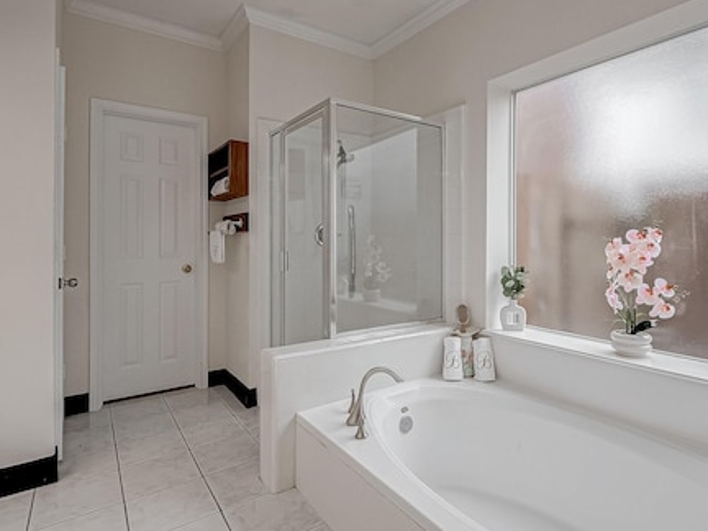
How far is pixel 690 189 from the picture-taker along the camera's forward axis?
1.66m

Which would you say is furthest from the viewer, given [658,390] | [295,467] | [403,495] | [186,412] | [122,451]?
[186,412]

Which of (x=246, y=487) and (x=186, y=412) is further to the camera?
(x=186, y=412)

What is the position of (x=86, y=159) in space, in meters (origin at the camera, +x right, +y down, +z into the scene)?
(-1.73, -0.70, 2.90)

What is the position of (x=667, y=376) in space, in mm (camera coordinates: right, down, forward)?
(1205, 420, 1540)

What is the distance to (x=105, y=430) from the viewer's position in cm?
273

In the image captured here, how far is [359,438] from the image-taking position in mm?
1686

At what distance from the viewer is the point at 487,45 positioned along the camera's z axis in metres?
2.27

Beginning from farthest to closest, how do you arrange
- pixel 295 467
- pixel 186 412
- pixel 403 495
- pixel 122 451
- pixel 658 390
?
pixel 186 412 → pixel 122 451 → pixel 295 467 → pixel 658 390 → pixel 403 495

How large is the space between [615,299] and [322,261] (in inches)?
56.4

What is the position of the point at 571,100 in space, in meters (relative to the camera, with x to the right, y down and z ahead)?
(1.16, -0.88, 2.10)

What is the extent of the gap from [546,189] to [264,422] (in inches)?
73.2

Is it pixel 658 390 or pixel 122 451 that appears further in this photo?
pixel 122 451

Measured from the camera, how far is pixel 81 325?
9.68 feet

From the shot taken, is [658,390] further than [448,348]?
No

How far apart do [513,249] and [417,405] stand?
41.7 inches

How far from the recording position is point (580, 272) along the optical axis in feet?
6.82

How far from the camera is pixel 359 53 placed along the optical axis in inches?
126

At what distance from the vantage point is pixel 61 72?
229 cm

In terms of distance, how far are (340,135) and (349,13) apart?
1.13 meters

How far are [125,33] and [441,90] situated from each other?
2.19 m

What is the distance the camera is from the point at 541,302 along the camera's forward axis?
7.52 ft

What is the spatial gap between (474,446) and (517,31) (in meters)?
2.09
